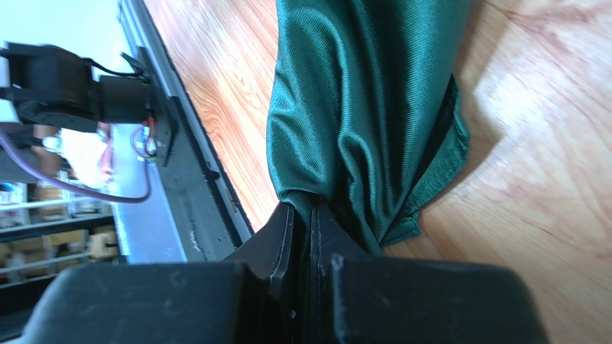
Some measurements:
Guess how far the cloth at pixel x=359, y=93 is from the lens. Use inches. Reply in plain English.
The cloth at pixel x=359, y=93 has a depth from the camera of 4.7 inches.
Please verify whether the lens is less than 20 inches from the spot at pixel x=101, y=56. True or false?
false
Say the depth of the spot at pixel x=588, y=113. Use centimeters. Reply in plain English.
The spot at pixel x=588, y=113 lies at roughly 8.8 centimeters from the camera.
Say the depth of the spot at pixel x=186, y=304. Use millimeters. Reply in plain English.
The camera sees the spot at pixel x=186, y=304 at a depth of 31 millimeters.
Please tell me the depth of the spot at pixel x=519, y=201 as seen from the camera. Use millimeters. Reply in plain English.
The distance from the camera to the spot at pixel x=519, y=201 is 103 millimeters.
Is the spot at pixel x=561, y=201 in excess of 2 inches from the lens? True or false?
true
